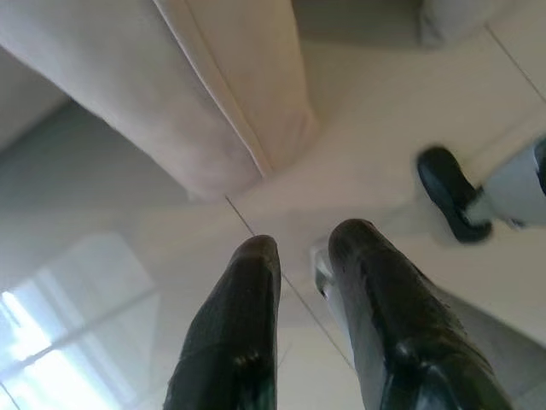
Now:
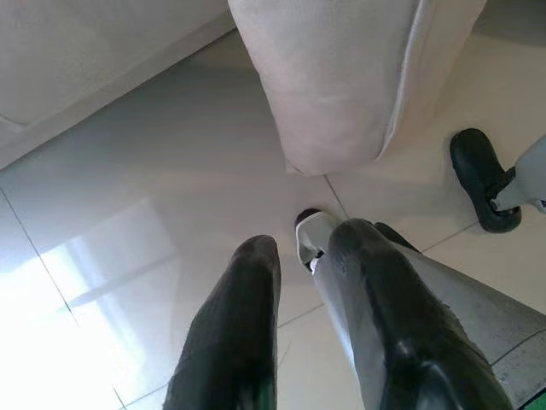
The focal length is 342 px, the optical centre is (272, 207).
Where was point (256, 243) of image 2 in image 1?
on the gripper
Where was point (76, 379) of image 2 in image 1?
out of view
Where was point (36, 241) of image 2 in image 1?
out of view
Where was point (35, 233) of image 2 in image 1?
out of view
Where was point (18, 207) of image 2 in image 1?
out of view
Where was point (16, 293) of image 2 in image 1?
out of view
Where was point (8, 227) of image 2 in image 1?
out of view
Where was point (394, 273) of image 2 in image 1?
on the gripper
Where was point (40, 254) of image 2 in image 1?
out of view
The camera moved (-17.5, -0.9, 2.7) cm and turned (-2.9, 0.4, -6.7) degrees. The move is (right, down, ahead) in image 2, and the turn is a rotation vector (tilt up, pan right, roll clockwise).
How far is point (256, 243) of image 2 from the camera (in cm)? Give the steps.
Same point in image 1: it moves with the camera, so can't triangulate
Estimated depth ~ 9.8 cm
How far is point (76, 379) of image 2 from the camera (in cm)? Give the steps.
Same point in image 1: out of view, so can't triangulate
Estimated depth ~ 67.5 cm
